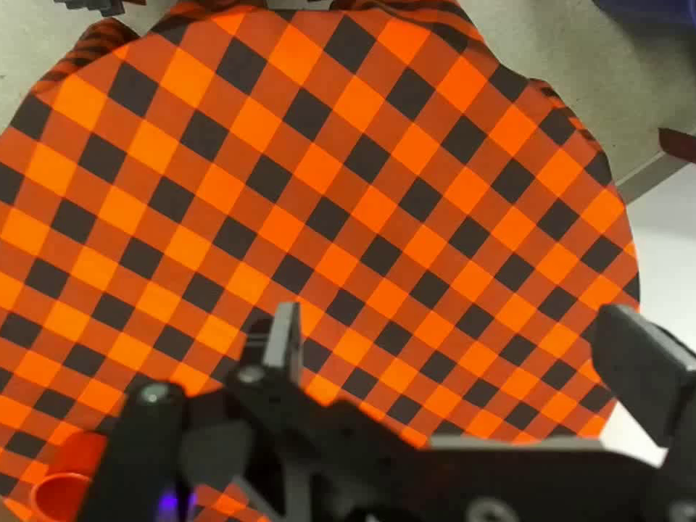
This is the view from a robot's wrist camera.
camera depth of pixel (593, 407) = 77 cm
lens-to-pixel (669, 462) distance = 9 cm
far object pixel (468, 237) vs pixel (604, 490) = pixel (468, 237)
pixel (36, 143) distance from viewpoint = 53 cm
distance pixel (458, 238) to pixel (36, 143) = 46 cm
